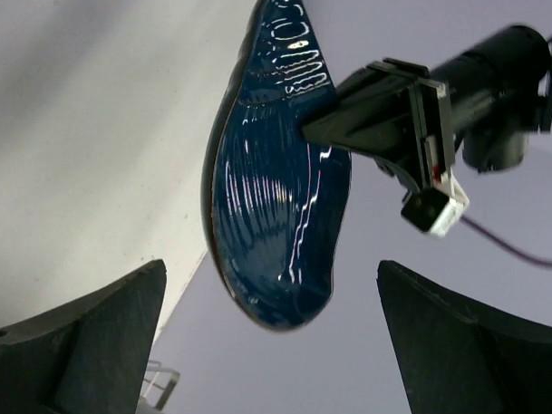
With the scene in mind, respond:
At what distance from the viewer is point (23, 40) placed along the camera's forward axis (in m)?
0.268

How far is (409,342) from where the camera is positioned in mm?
115

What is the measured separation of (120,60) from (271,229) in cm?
26.3

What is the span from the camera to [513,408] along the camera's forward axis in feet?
0.218

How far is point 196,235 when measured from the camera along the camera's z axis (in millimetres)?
672

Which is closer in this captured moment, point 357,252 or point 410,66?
point 410,66

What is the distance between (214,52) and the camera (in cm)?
50.2

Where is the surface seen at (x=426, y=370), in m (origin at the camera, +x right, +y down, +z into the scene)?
(0.044, 0.048, 0.102)

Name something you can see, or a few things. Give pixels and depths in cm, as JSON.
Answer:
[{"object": "dish", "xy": [276, 219], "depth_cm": 22.2}]

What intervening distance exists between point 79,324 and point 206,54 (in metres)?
0.469

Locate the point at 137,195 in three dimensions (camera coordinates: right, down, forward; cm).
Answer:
(-18.1, -1.5, 46.5)

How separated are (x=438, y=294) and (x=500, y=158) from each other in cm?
27.6

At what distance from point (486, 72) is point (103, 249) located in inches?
17.31

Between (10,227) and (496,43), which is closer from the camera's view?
(496,43)

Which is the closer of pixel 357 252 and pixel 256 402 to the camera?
pixel 256 402

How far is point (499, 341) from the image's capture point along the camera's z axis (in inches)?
2.72

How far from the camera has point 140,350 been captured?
120 millimetres

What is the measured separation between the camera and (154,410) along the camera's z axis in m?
0.322
